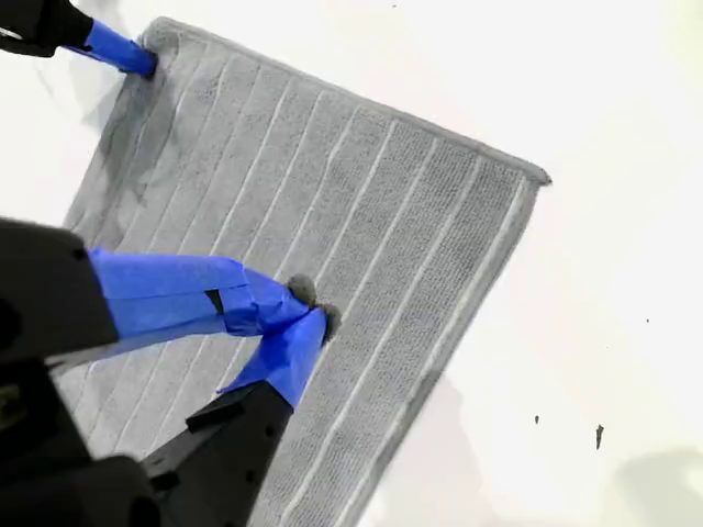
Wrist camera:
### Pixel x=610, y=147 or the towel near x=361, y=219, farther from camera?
I'd go with the towel near x=361, y=219.

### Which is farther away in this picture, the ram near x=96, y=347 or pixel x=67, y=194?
No ram in view, so I can't say.

